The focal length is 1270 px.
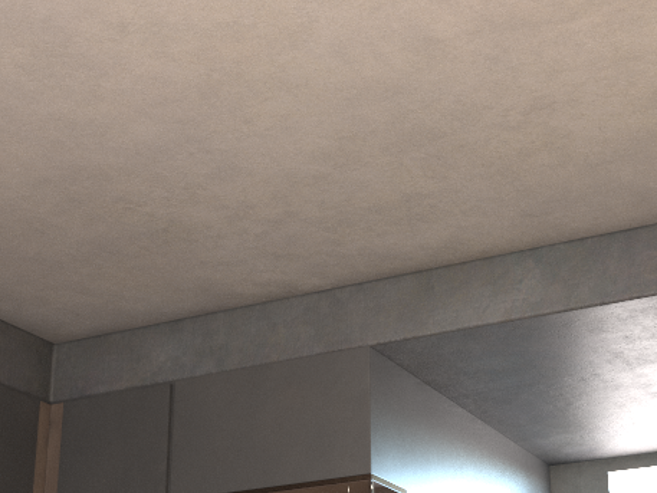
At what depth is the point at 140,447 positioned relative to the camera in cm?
579

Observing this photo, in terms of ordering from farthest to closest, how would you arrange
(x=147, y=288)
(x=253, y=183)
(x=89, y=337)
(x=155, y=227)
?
(x=89, y=337), (x=147, y=288), (x=155, y=227), (x=253, y=183)

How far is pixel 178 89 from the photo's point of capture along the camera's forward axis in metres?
4.11

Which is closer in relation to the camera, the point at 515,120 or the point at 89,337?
the point at 515,120

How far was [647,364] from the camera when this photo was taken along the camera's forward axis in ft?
18.6

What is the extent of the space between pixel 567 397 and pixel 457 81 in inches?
100

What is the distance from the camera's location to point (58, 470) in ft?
19.6

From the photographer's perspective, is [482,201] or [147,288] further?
[147,288]

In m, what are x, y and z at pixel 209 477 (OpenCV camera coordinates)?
(-0.53, 1.02, 5.57)

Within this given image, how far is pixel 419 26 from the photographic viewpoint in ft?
12.4

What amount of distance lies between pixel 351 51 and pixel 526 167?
987 millimetres

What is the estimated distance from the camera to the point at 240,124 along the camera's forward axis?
14.1 ft

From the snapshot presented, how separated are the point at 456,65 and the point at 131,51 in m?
0.99

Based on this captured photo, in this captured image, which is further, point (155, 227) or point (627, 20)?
point (155, 227)

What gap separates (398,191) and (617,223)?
925 millimetres

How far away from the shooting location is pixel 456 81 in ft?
13.3

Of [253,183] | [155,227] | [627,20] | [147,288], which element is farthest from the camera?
[147,288]

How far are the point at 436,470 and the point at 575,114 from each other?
2.20m

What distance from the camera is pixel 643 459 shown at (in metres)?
7.12

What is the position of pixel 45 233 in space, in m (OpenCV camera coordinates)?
(-1.12, -0.05, 5.11)

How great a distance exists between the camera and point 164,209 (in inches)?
193

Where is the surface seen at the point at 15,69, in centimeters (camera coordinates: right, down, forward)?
(-96, -54, 401)

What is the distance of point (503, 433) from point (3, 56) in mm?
3719
